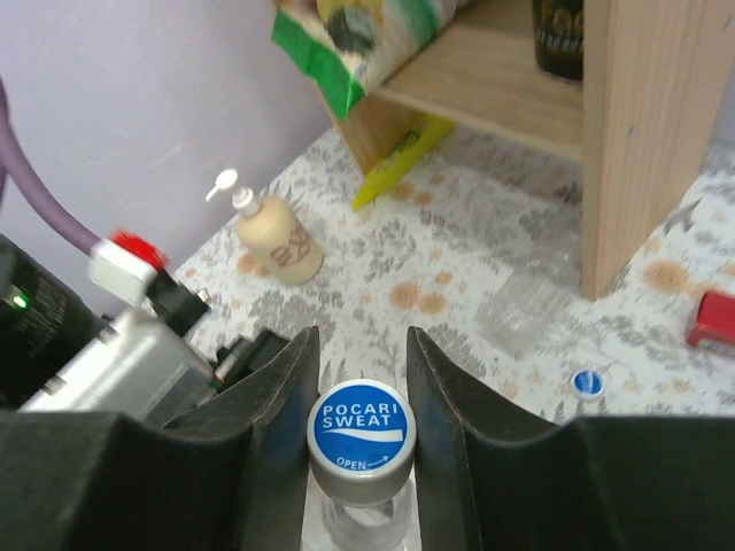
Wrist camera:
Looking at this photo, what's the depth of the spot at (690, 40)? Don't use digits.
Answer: Thirty-two centimetres
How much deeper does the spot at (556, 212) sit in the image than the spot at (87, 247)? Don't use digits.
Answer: Forty-one centimetres
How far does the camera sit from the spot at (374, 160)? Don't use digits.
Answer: Seventy centimetres
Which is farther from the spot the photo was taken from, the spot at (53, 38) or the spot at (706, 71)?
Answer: The spot at (53, 38)
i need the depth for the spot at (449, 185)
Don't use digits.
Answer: Sixty-five centimetres
